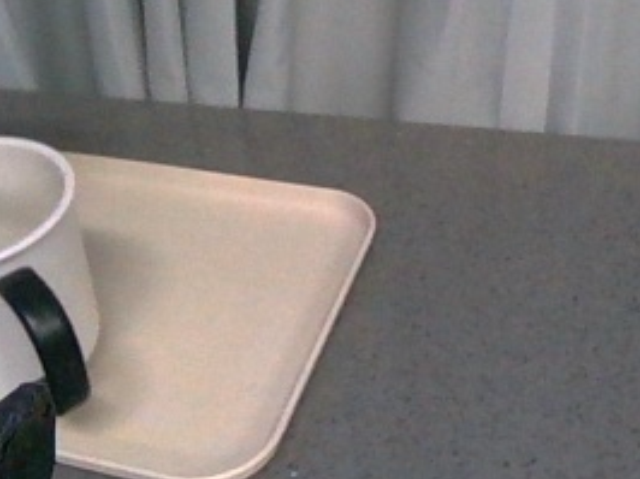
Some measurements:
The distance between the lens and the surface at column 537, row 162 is 629 mm.
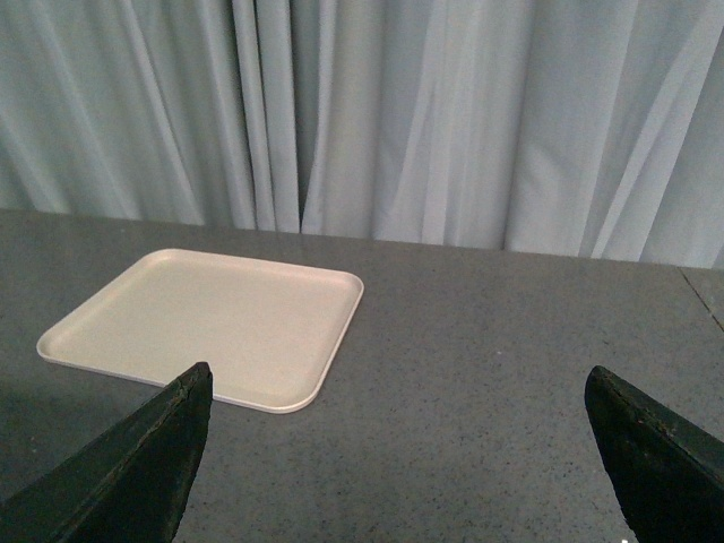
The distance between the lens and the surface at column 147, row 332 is 498 mm.
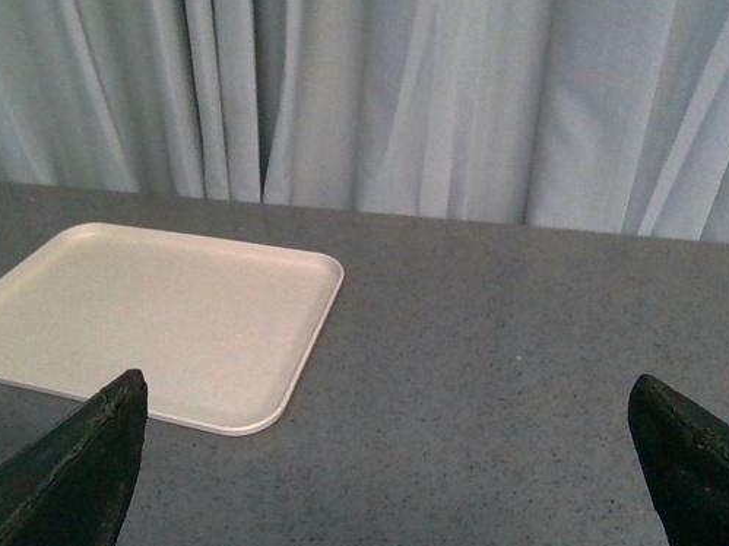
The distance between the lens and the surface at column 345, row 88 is 604 mm.
